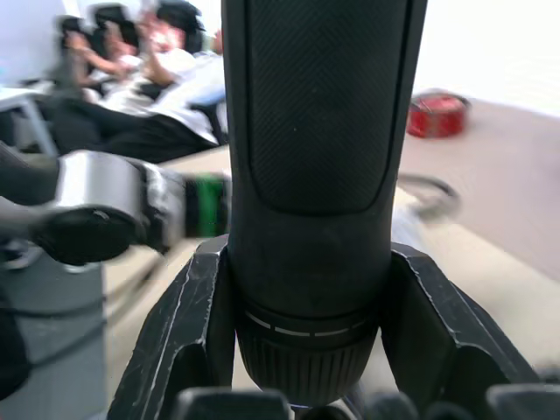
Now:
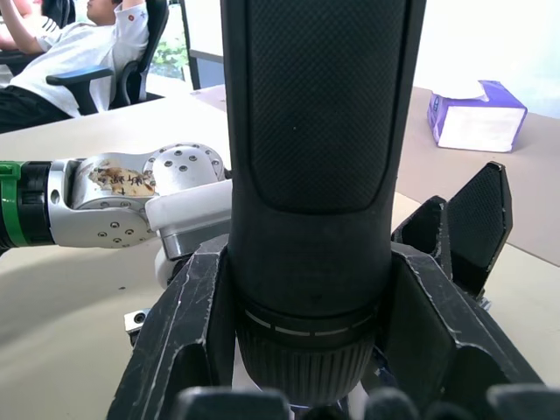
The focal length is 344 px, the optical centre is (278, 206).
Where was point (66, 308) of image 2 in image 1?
hidden
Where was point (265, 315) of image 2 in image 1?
on the gripper
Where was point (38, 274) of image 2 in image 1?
hidden
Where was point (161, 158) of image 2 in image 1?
hidden
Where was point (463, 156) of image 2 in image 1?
out of view
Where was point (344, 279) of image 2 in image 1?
on the gripper
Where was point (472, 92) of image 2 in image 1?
out of view
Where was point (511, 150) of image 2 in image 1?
out of view
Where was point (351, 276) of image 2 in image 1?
on the gripper
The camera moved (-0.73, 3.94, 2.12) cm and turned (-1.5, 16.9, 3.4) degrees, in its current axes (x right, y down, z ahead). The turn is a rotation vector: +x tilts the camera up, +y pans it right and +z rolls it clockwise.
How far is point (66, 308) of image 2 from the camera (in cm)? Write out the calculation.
Match in image 1: hidden, so can't triangulate
Depth ≈ 25.5 cm
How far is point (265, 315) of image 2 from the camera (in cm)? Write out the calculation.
Match in image 1: it moves with the camera, so can't triangulate
Depth ≈ 7.5 cm
